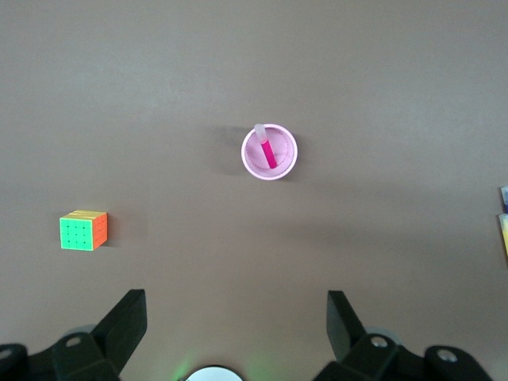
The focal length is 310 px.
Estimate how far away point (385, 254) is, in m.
0.638
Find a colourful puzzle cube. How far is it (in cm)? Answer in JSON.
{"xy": [83, 228], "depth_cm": 55.7}
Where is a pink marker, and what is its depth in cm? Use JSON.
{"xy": [259, 130], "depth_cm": 48.0}
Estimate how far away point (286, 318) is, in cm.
66.6
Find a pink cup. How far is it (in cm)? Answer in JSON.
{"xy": [278, 142], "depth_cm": 58.1}
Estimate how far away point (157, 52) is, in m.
0.551
